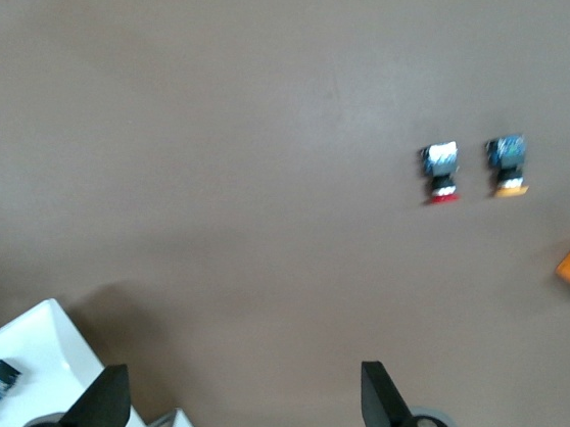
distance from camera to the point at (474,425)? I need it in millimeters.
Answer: 602 mm
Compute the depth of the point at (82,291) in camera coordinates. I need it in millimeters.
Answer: 538 mm
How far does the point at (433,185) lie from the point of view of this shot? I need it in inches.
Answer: 21 in
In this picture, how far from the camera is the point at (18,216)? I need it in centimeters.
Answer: 52 cm
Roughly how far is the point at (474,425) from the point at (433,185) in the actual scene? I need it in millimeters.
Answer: 380 mm
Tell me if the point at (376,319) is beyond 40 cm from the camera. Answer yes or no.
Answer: Yes
